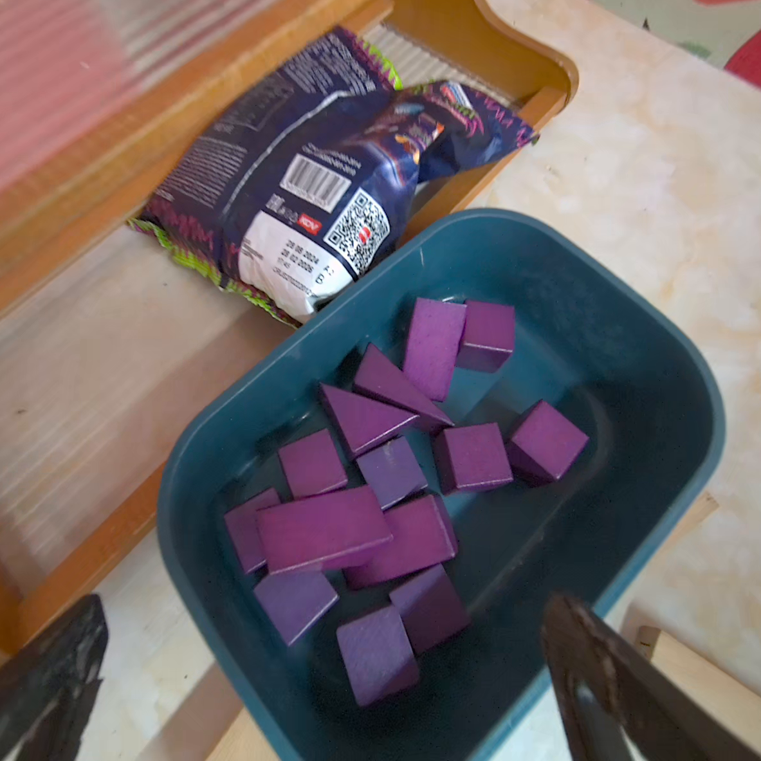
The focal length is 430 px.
Edge to edge, how wide is the purple brick @ column 380, row 662? A rough figure will do.

about 3 cm

Where along the depth axis is the cube @ column 547, row 443, counting from the camera? A rough figure will do.

about 22 cm

Tell me the distance from the viewpoint to the purple brick @ column 380, row 662. A rough figure will do.

about 20 cm

